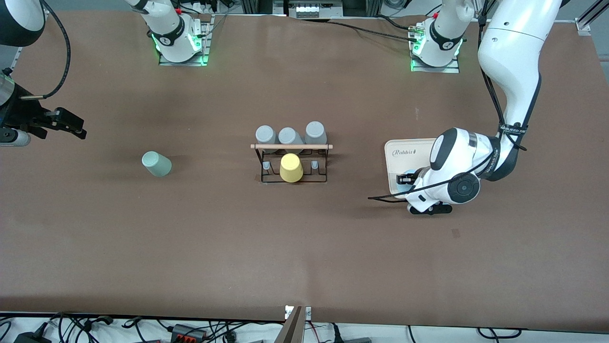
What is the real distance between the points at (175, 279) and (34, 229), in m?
0.533
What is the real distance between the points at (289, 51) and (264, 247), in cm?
79.3
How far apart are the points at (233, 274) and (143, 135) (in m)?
0.625
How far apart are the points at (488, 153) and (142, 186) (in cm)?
107.2
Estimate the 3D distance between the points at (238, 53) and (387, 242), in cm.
94.7
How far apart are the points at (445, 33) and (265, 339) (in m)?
1.200
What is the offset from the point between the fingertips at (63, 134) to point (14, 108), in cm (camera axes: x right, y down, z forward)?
3.0, -2.8, -15.3
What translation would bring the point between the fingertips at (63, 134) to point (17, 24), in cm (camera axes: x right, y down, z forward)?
12.6, -13.7, -25.1
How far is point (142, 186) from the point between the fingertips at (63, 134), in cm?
40.4
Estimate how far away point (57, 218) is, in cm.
106.8
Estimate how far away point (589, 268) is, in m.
1.014
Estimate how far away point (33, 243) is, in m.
1.041
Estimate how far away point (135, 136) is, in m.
1.167
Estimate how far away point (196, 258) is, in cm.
102.2
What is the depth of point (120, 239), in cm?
104.2
